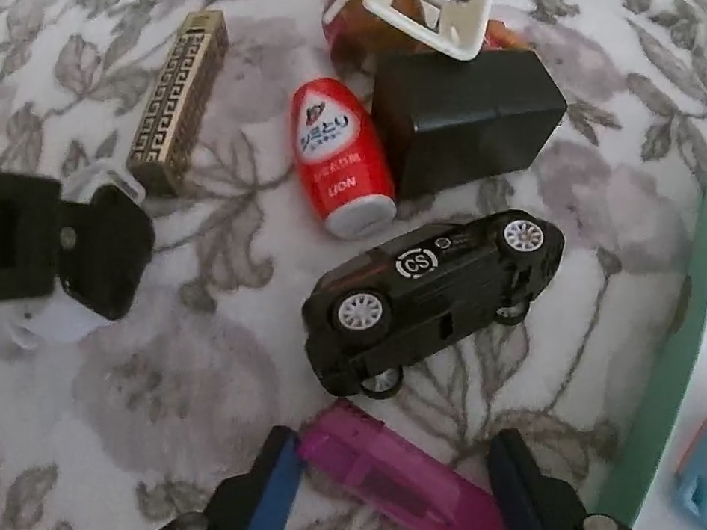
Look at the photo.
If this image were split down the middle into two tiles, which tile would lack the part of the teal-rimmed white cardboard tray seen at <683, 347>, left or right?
left
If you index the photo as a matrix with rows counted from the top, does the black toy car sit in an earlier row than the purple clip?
yes
